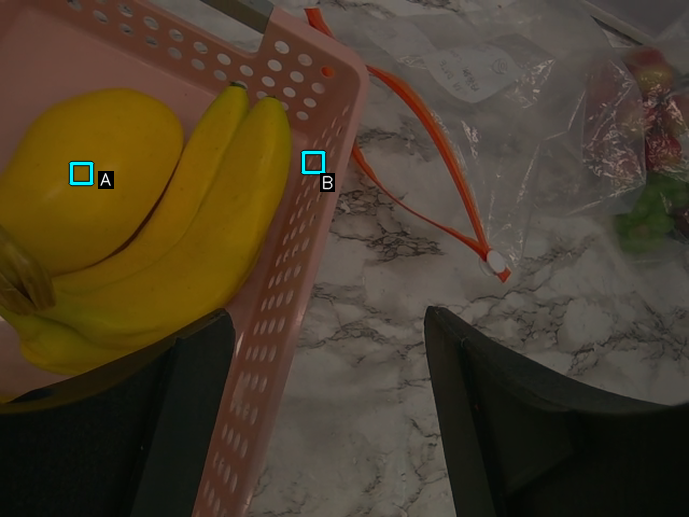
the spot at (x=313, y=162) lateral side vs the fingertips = left
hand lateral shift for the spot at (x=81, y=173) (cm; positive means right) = -11.8
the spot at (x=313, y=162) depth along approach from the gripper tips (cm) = 14.8
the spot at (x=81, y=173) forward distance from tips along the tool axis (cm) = 7.8
